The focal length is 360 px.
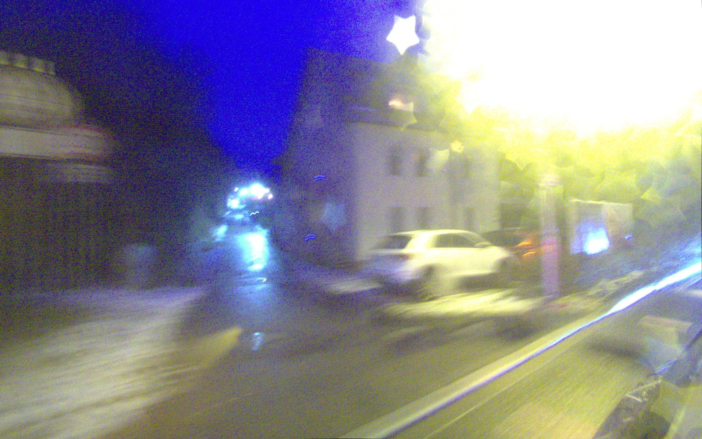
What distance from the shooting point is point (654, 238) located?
12.7m

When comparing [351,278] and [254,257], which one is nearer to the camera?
[351,278]

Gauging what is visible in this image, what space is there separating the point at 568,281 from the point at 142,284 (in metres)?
12.9

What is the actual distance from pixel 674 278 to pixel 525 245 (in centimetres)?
321

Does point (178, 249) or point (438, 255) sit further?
point (178, 249)

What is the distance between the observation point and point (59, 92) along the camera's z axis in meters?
4.07

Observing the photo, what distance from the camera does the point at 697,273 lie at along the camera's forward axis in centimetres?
944

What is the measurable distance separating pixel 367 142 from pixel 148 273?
10.6m

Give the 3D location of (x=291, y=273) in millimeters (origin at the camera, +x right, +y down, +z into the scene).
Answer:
(-2489, 2540, 16412)

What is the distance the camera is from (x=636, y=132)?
14.8 metres

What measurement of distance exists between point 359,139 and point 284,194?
39.3 feet

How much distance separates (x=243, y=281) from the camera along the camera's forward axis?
48.5 ft

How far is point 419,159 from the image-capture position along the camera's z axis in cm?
1864

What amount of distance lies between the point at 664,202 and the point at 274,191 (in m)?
63.6

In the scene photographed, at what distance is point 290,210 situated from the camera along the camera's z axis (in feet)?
85.9

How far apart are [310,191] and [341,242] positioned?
5.37m

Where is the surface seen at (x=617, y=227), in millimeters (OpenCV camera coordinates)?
(8445, 371, 11314)

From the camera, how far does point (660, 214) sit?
13140mm

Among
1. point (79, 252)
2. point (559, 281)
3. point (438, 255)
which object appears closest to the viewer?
point (559, 281)

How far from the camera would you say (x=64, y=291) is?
29.8 ft

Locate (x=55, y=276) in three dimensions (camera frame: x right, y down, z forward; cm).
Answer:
(-843, 170, 1052)

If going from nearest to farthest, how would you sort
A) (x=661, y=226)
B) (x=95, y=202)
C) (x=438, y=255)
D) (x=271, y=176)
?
(x=438, y=255) → (x=95, y=202) → (x=661, y=226) → (x=271, y=176)

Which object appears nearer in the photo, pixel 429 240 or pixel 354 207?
pixel 429 240
